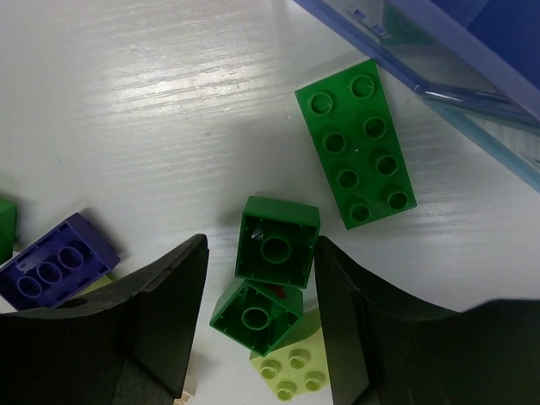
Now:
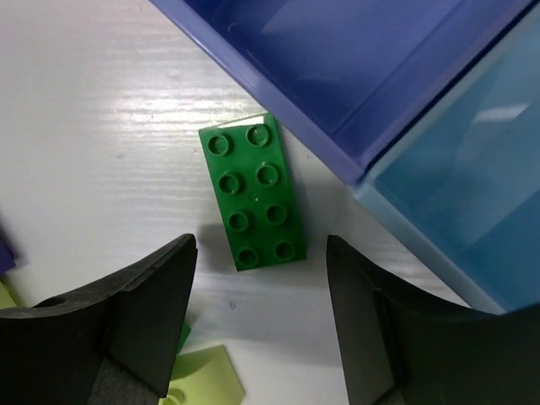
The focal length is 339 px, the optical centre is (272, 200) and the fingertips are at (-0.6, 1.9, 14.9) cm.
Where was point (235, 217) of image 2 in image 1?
[345, 175]
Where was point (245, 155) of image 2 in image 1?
[349, 110]
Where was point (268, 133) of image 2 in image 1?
[373, 82]
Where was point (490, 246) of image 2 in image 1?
out of view
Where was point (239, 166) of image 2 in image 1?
[345, 122]
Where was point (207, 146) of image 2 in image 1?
[310, 106]
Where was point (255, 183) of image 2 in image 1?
[363, 137]
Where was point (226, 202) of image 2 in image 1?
[332, 162]
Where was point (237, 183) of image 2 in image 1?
[344, 141]
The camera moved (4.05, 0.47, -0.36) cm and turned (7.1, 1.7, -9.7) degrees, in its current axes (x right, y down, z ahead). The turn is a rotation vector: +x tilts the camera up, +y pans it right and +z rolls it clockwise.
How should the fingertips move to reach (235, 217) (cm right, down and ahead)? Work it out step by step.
Match in image 1: (345, 175)
Lens distortion: small
Without the rotation = (345, 175) rotated by (-7.1, -1.7, 9.7) degrees = (334, 229)
Parallax in x = 334 - 235 = 99 px
Pixels from centre = 334 - 272 = 62 px
Depth = (focal length · move right - pixels from centre · move ahead) / parallax = (339 · 4.05 - 62 · (-0.36)) / 99 = (1372.95 - (-22.32)) / 99 = 1395.27 / 99 = 14.1 cm
Right of the camera = (x - centre x) · depth / focal length = (235 - 272) · 14.1 / 339 = -1.5 cm
Down from the camera = (y - centre y) · depth / focal length = (217 - 200) · 14.1 / 339 = 0.7 cm
Offset = (right, down, depth) - fingertips = (-1.5, 0.7, 14.1) - (-0.6, 1.9, 14.9) = (-0.9, -1.2, -0.8) cm
Would the fingertips close on that exact spot? maybe
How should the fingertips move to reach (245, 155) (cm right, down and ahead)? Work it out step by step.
Match in image 1: (349, 110)
Lens distortion: small
Without the rotation = (349, 110) rotated by (-7.1, -1.7, 9.7) degrees = (347, 167)
Parallax in x = 347 - 245 = 102 px
Pixels from centre = 347 - 272 = 75 px
Depth = (focal length · move right - pixels from centre · move ahead) / parallax = (339 · 4.05 - 75 · (-0.36)) / 102 = (1372.95 - (-27)) / 102 = 1399.95 / 102 = 13.7 cm
Right of the camera = (x - centre x) · depth / focal length = (245 - 272) · 13.7 / 339 = -1.1 cm
Down from the camera = (y - centre y) · depth / focal length = (155 - 200) · 13.7 / 339 = -1.8 cm
Offset = (right, down, depth) - fingertips = (-1.1, -1.8, 13.7) - (-0.6, 1.9, 14.9) = (-0.5, -3.7, -1.2) cm
Would the fingertips close on that exact spot? no
